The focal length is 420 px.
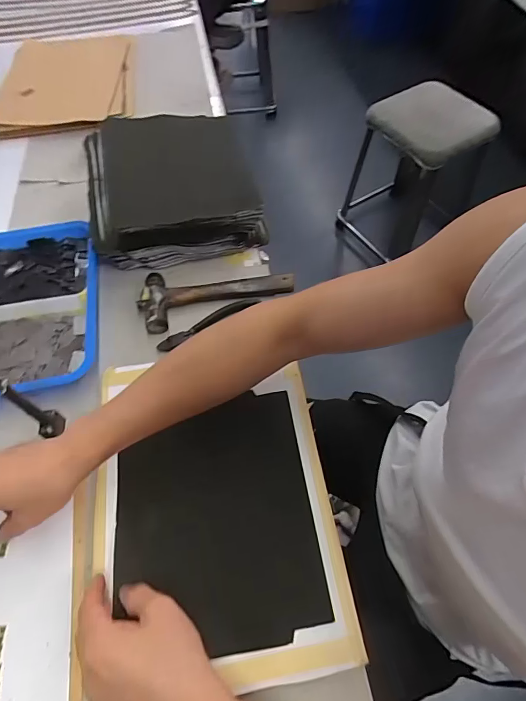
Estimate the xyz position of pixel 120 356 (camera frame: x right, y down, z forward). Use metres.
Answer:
(-0.198, 0.009, 0.581)

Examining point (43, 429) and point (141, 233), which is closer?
point (43, 429)

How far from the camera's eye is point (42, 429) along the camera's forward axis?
0.460m

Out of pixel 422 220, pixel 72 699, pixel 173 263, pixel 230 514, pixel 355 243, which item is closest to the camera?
pixel 72 699

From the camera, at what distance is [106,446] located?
0.394 meters

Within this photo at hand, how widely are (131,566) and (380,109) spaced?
1.279 meters

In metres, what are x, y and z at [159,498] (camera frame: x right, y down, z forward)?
(-0.161, 0.229, 0.645)

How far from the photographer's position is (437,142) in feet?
3.741

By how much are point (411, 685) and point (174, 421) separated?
0.464 meters

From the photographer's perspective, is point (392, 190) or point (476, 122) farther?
point (392, 190)

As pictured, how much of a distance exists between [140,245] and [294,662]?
0.492 meters

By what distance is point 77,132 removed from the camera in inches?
31.73

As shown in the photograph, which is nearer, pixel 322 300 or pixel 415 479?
pixel 322 300

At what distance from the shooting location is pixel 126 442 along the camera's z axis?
405 mm

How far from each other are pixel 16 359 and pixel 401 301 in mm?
464

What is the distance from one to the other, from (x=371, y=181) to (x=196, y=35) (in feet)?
2.554

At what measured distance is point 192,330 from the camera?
0.547m

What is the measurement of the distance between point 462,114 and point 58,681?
1.445 m

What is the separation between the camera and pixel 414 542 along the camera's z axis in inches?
19.84

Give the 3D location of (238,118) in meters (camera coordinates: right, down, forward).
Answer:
(-0.109, -1.009, 1.819)

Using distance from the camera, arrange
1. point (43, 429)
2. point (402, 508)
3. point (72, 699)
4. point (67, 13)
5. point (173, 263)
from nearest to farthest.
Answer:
point (72, 699) → point (43, 429) → point (402, 508) → point (173, 263) → point (67, 13)

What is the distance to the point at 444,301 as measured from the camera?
0.349 metres

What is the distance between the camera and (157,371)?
0.409m
